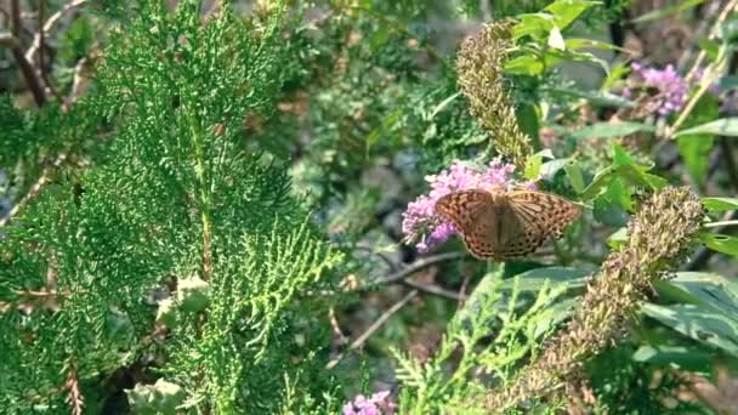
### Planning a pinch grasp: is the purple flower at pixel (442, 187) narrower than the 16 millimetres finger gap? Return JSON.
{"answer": false}

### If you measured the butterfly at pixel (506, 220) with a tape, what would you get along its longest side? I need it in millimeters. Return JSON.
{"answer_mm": 66}

